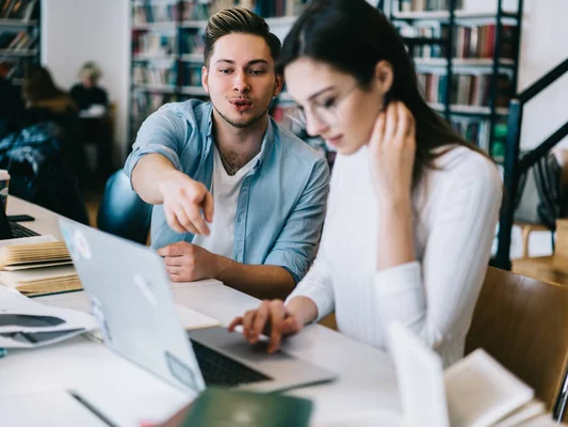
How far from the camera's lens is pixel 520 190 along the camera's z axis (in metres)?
4.47

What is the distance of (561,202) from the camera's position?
429 cm

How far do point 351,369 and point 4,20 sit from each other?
7511 millimetres

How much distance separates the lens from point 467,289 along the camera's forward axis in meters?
1.17

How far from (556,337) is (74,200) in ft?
6.17

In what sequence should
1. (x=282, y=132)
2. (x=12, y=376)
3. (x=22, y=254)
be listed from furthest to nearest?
(x=282, y=132)
(x=22, y=254)
(x=12, y=376)

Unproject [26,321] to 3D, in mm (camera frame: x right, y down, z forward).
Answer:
(-432, 181, 1309)

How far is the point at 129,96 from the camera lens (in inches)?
341

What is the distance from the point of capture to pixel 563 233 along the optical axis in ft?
12.3

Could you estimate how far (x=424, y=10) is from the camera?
5404 millimetres

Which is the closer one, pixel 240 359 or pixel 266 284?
pixel 240 359

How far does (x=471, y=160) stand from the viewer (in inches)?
47.0

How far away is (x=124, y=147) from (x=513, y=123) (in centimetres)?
609

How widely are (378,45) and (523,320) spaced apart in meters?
0.56

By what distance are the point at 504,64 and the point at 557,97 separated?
1.41 feet

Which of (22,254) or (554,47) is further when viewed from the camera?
(554,47)

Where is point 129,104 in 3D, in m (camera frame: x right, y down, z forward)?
(-1.71, -1.21, 8.65)

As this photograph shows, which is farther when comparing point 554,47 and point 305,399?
point 554,47

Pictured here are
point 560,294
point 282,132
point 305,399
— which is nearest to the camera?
point 305,399

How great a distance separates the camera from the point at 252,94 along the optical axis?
189 centimetres

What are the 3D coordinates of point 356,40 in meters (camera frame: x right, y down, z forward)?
(0.11, -0.26, 1.16)

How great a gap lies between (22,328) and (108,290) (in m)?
0.30

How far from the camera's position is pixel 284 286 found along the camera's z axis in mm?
1824
